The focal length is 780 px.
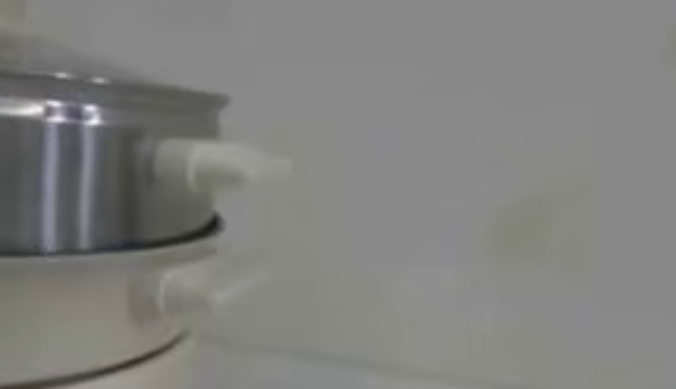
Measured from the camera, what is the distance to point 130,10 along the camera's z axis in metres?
0.724

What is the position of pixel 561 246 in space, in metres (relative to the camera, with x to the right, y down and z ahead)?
(0.190, 0.044, 0.641)

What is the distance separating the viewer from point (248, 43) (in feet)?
2.313

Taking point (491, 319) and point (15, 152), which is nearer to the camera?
point (15, 152)

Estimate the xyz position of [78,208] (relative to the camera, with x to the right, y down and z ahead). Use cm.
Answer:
(-10.7, 0.7, 34.4)

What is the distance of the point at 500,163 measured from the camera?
25.59 inches

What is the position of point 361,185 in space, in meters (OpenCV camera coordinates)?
(0.022, -0.007, 0.680)

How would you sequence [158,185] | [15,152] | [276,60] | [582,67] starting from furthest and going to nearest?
[276,60], [582,67], [158,185], [15,152]

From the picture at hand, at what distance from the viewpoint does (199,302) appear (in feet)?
1.207

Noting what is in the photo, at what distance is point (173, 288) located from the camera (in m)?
0.368

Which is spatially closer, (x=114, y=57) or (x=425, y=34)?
(x=425, y=34)

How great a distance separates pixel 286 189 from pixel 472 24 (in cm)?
21.2

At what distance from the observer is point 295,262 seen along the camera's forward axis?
0.698 meters

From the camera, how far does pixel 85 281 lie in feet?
1.135

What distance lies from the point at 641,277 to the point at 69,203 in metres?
0.469

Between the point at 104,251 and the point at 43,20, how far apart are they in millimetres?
457

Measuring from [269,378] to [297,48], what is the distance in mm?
282

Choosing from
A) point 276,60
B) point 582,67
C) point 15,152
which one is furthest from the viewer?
point 276,60

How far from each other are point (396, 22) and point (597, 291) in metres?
0.283

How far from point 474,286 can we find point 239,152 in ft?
1.059

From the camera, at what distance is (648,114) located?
618mm

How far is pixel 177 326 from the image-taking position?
408mm

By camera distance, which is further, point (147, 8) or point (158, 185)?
point (147, 8)
